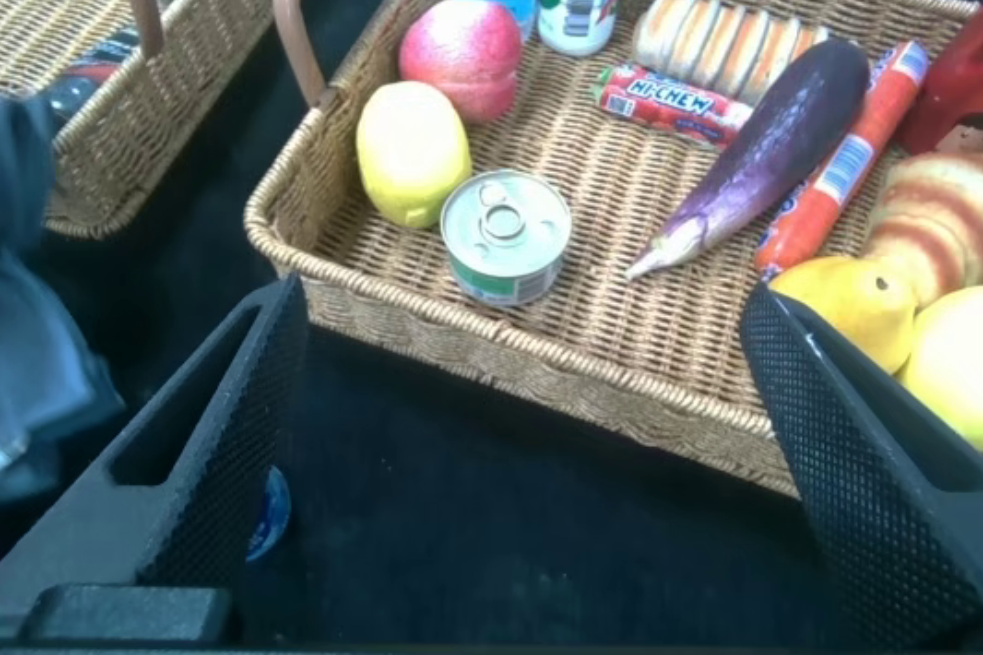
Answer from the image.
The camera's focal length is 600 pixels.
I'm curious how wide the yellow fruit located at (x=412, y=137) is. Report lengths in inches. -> Probably around 2.3 inches.
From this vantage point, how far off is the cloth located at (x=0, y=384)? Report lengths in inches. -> Maybe 9.4 inches.
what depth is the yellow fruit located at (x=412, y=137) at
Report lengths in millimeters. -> 311 millimeters from the camera.
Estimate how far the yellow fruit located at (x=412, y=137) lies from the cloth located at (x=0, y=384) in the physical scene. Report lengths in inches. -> About 8.3 inches, straight-line.
